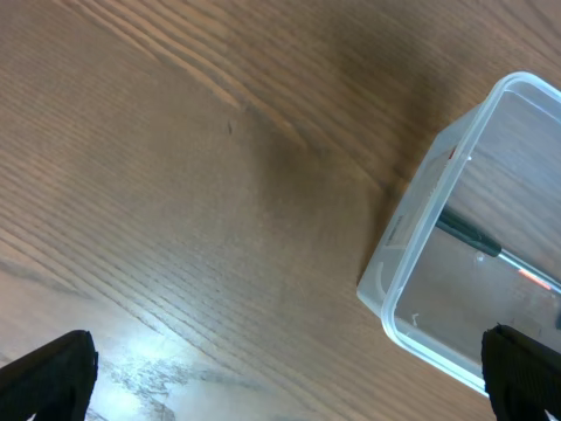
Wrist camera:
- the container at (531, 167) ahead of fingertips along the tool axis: 25.4 centimetres
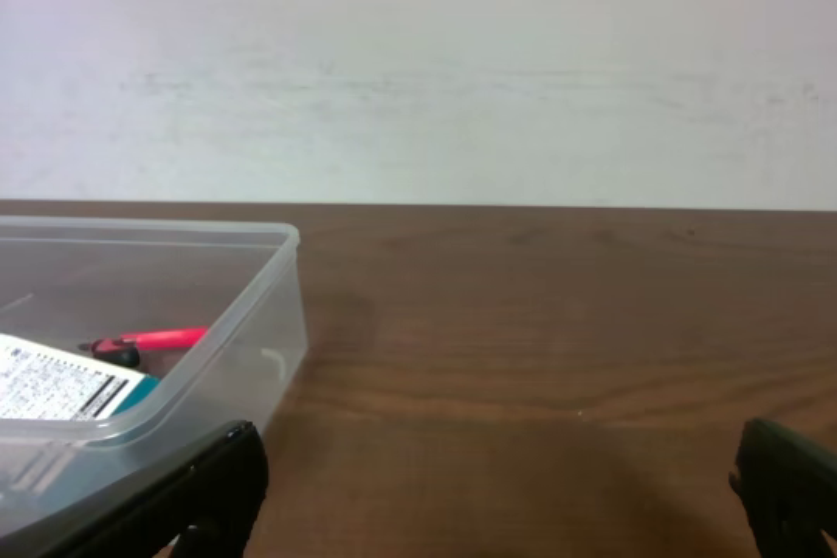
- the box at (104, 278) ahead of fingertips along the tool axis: 26.7 centimetres
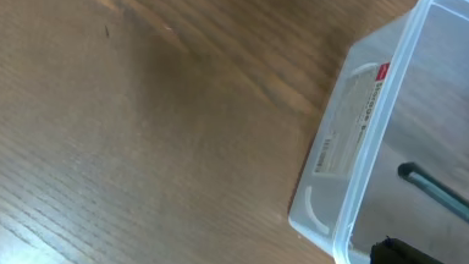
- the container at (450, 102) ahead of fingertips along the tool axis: 24.5 centimetres
